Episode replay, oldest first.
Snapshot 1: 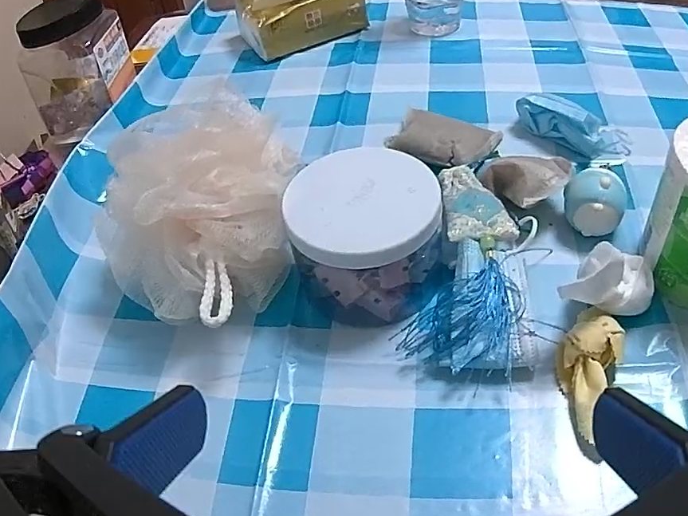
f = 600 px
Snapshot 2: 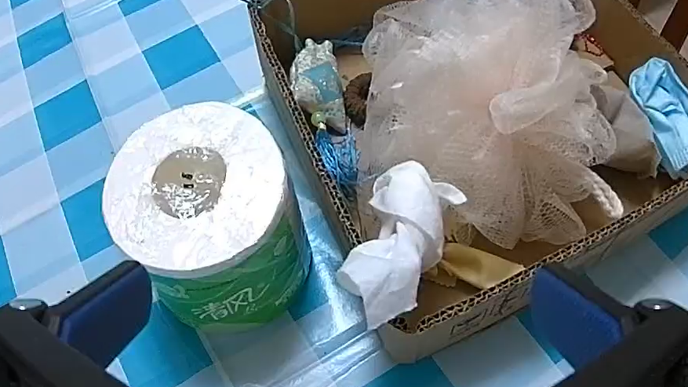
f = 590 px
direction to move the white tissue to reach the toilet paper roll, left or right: left
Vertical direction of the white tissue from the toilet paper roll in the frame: down
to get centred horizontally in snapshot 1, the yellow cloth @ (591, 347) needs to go left.
